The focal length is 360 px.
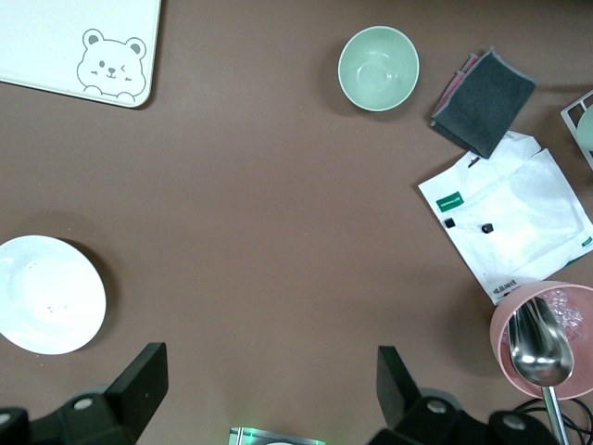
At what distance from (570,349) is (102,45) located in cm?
90.8

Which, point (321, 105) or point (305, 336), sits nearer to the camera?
point (321, 105)

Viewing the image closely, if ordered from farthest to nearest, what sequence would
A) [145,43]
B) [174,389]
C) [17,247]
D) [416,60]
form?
[174,389] > [17,247] > [145,43] > [416,60]

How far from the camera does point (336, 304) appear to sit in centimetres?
65.6

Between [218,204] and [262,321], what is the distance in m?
0.230

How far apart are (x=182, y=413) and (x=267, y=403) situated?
0.171 meters

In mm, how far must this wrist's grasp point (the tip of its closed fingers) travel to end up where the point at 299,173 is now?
473

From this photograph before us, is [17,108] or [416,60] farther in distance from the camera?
[17,108]

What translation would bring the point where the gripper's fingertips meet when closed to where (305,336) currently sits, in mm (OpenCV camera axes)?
(23, 151, 505)

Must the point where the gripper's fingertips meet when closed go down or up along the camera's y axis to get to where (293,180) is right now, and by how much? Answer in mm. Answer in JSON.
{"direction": "up", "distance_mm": 135}

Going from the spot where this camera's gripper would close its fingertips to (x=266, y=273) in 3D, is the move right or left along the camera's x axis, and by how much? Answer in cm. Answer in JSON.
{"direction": "left", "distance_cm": 4.8}

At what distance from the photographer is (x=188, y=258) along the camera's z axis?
648mm

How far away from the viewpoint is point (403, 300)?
651 millimetres

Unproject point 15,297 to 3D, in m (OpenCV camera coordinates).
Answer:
(-0.524, 0.135, 0.656)

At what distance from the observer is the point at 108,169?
0.622 m

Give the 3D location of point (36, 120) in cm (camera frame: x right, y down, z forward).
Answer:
(-45.0, -17.9, 61.0)

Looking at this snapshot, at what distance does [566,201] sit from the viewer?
604mm

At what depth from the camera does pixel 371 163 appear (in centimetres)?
60.7

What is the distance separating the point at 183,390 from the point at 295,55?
2.133 feet

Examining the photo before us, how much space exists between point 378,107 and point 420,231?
22.4 cm

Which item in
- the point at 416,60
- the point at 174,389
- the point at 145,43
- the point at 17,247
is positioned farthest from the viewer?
the point at 174,389

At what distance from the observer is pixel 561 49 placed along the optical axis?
565 millimetres

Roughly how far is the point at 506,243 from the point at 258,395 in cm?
53.7

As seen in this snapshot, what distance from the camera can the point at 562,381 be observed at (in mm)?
570

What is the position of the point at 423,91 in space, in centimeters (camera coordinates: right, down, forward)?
(20.4, -21.7, 58.3)

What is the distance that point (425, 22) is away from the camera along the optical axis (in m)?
0.564
